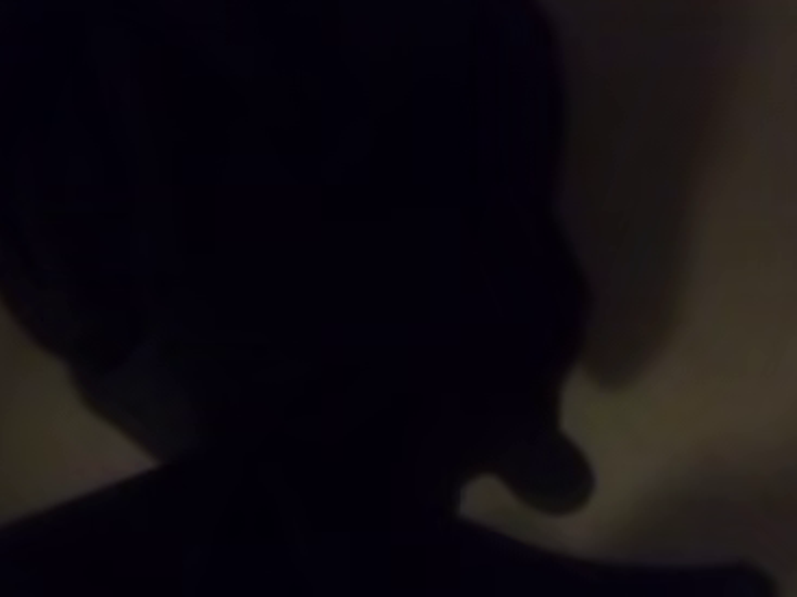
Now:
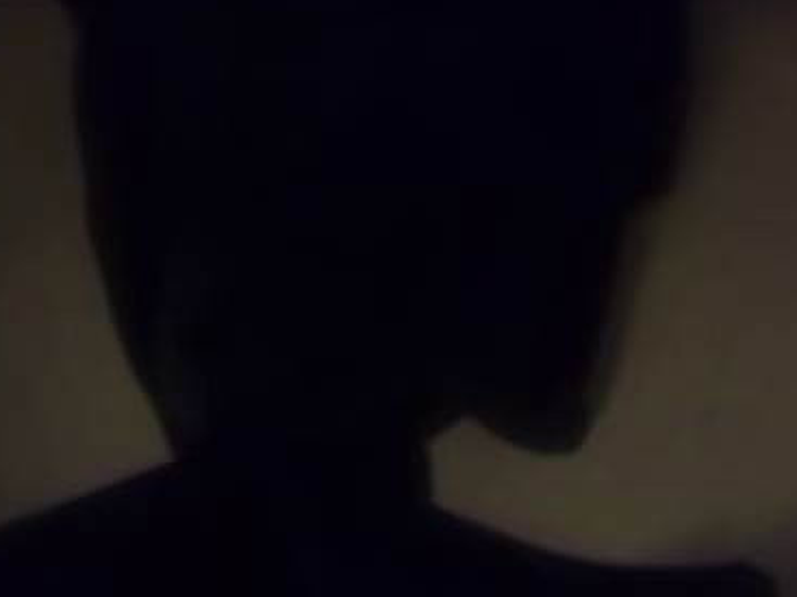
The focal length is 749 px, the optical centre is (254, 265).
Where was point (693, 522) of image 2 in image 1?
[690, 448]
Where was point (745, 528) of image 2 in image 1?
[740, 452]
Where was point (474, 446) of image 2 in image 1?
hidden
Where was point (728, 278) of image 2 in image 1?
[700, 226]
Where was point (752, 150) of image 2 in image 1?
[713, 111]
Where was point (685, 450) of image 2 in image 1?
[675, 383]
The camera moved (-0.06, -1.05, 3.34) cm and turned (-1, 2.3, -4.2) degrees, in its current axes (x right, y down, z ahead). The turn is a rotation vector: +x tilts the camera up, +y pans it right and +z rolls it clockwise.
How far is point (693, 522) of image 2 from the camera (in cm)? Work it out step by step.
In image 1: (690, 448)
Lens distortion: too large to triangulate
Depth ≈ 19.5 cm
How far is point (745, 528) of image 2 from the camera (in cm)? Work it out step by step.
In image 1: (740, 452)
Lens distortion: too large to triangulate
Depth ≈ 19.0 cm
